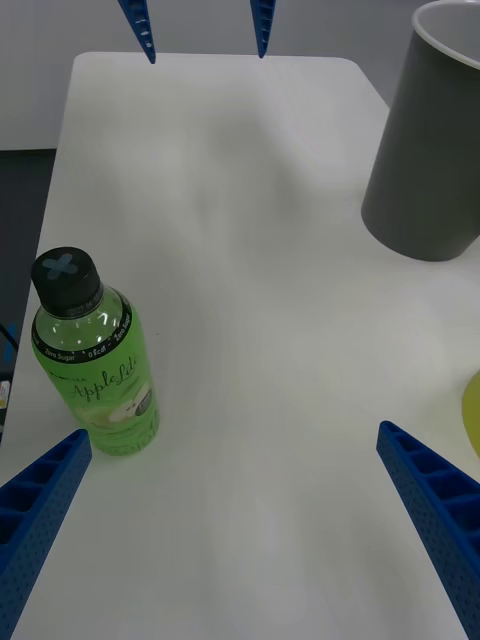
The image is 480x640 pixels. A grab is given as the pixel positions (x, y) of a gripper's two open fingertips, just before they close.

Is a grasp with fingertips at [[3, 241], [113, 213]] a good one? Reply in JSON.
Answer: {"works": false, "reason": "misses"}

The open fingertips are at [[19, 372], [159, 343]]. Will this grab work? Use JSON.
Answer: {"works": false, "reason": "misses"}

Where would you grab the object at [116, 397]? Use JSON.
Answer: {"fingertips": [[24, 311], [128, 291]]}

